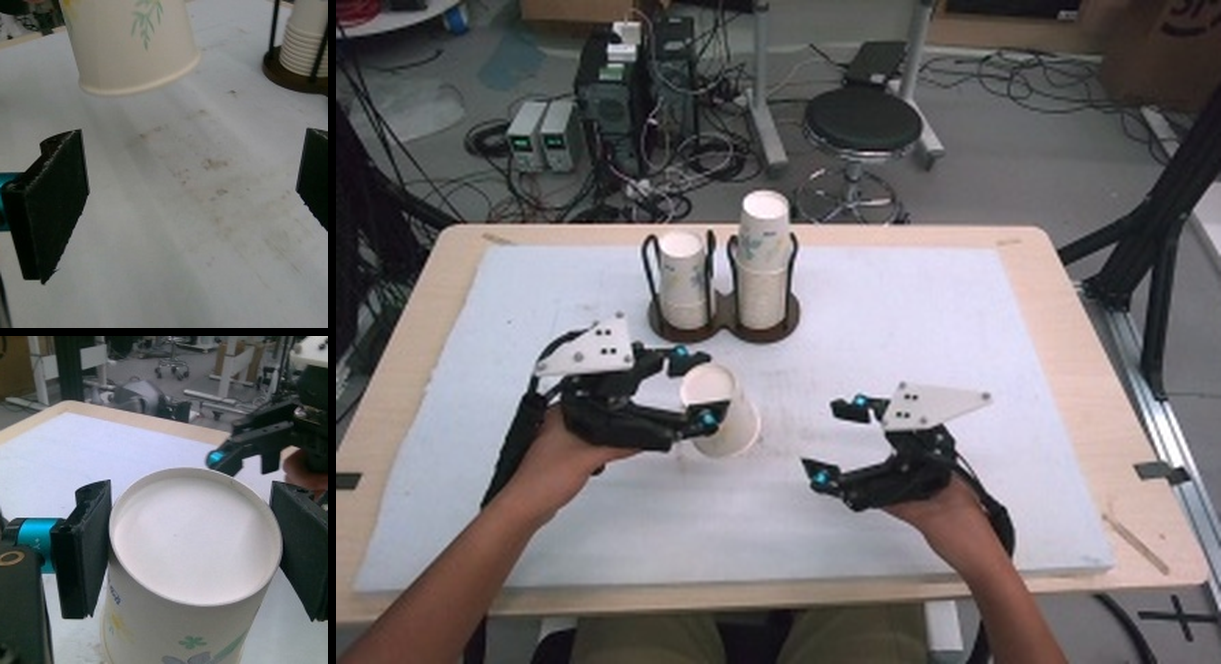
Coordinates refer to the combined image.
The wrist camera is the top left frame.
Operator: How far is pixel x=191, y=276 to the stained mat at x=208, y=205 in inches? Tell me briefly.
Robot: The straight-line distance between pixel x=191, y=276 and the stained mat at x=208, y=205 is 2.2 inches.
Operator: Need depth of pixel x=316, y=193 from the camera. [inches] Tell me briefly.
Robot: Pixel x=316, y=193 appears at a camera distance of 3.9 inches.
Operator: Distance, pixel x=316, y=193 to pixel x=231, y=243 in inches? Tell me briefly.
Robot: A straight line from pixel x=316, y=193 to pixel x=231, y=243 would be 4.3 inches long.
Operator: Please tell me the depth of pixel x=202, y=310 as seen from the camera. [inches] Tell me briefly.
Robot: The estimated depth of pixel x=202, y=310 from the camera is 6.7 inches.
